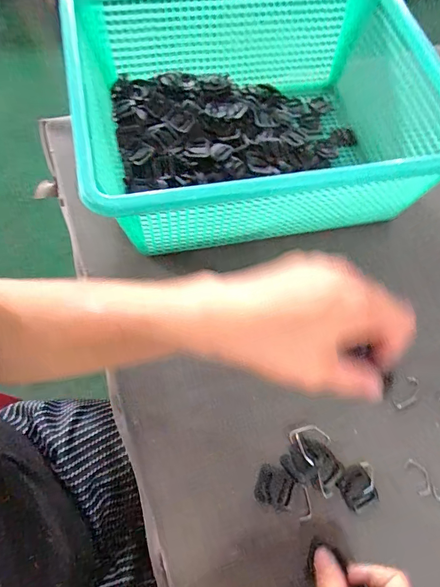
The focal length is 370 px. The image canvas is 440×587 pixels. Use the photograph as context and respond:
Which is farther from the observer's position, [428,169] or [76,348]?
[428,169]

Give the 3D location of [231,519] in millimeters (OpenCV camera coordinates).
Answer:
(11, 203, 319)

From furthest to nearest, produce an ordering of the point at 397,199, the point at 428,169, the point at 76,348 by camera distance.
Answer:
the point at 397,199 > the point at 428,169 > the point at 76,348

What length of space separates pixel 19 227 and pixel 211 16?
0.360 meters

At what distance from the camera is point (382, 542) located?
0.310m

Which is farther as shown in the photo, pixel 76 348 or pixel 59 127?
pixel 59 127

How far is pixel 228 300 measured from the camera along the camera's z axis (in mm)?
216

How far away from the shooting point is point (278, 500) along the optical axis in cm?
32.1

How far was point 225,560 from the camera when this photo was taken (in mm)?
303

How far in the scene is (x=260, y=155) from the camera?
1.543 feet

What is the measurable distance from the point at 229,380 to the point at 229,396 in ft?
0.053

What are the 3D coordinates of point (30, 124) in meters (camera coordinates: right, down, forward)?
(-0.201, -0.178, 0.411)

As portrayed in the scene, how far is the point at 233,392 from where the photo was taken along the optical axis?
0.354 meters

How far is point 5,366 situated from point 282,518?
262 mm

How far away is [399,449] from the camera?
13.56 inches

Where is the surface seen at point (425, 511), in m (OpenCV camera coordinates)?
(0.189, 0.201, 0.323)

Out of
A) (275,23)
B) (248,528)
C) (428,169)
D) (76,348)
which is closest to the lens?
(76,348)

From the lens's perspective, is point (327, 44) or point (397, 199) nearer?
point (397, 199)

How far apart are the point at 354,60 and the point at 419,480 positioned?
530 mm

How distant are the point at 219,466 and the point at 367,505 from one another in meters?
0.139

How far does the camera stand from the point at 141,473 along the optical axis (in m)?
0.338

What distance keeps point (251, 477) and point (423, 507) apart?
0.161m

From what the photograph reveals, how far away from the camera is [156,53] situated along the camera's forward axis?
493 millimetres
